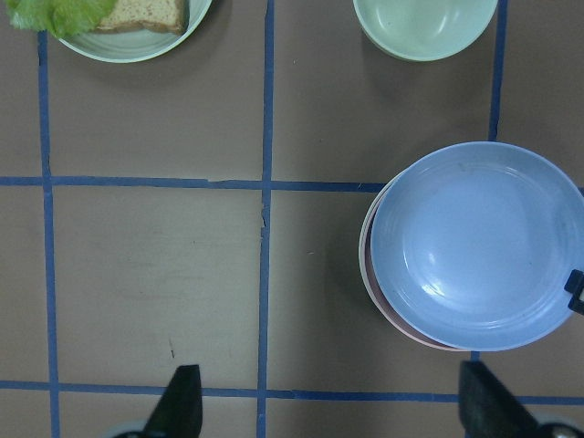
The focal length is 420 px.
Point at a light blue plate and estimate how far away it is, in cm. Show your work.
Position in the image: (477, 234)
Edges: (477, 142), (477, 349)
Size in the image = 349 - 142 = 207 px
True size ~ 20.3 cm
Distance = focal length * true size / size in the image = 420 * 20.3 / 207 = 41.2 cm
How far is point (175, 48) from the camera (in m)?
0.453
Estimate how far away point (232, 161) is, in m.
0.464
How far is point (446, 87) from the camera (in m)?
0.451
